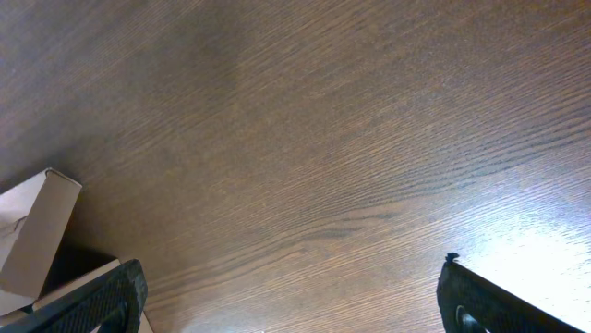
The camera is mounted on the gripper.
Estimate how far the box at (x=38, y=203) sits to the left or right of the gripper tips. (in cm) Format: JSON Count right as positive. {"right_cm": -26.6}
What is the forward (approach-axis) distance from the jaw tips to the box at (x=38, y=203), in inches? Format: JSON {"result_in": 7.5}
